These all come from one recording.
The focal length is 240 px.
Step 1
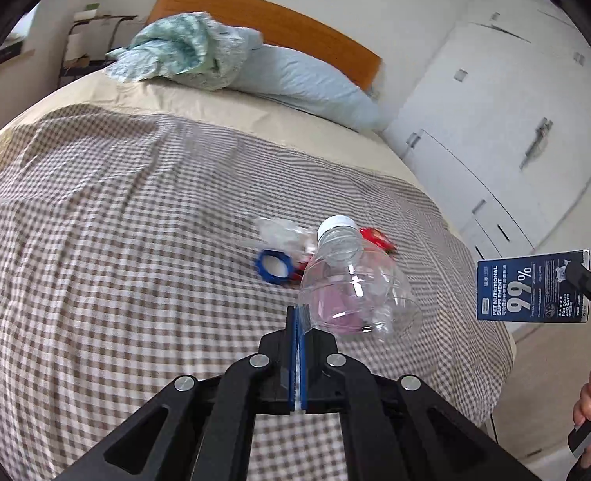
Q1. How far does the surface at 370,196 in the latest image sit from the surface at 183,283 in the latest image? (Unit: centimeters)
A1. 57.1 centimeters

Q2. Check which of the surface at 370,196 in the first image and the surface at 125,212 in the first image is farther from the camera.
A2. the surface at 370,196 in the first image

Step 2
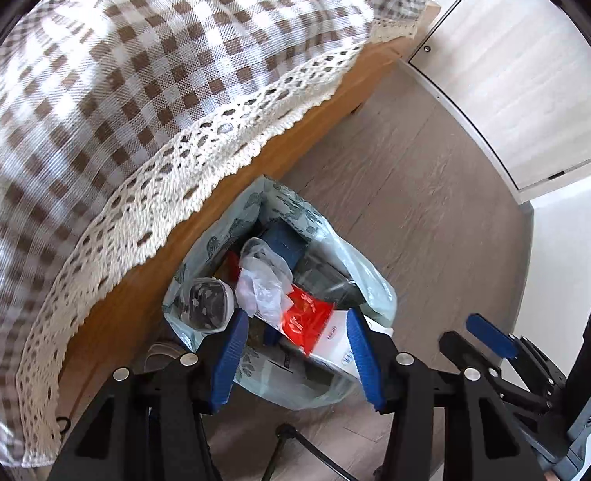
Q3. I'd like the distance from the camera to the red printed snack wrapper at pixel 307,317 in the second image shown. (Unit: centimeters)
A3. 28.6 centimeters

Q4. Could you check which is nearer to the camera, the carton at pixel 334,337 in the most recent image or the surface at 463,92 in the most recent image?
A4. the carton at pixel 334,337 in the most recent image

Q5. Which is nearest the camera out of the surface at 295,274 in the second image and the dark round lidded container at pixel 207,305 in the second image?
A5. the dark round lidded container at pixel 207,305 in the second image

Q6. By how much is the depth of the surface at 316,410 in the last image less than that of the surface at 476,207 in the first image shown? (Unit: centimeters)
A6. 74.5 centimeters

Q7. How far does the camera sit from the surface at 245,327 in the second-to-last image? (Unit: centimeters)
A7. 23.6 centimeters

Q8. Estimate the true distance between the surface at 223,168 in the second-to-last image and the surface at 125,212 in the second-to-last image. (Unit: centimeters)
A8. 22.8 centimeters

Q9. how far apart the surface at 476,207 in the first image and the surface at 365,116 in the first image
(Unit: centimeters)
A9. 88.1 centimeters

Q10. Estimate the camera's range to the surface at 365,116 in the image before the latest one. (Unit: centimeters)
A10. 114.6 centimeters

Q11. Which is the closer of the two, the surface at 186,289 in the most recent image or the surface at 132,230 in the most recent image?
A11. the surface at 132,230 in the most recent image

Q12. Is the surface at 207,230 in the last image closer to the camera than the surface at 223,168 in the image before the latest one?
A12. yep

